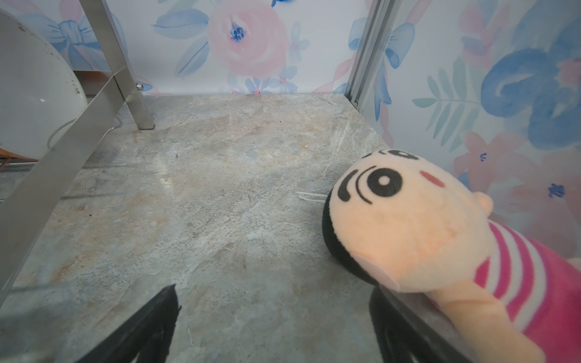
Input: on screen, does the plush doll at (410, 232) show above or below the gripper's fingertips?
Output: above
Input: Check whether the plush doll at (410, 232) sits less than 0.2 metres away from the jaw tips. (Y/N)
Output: Y
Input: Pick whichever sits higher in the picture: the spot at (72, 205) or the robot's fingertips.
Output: the spot at (72, 205)
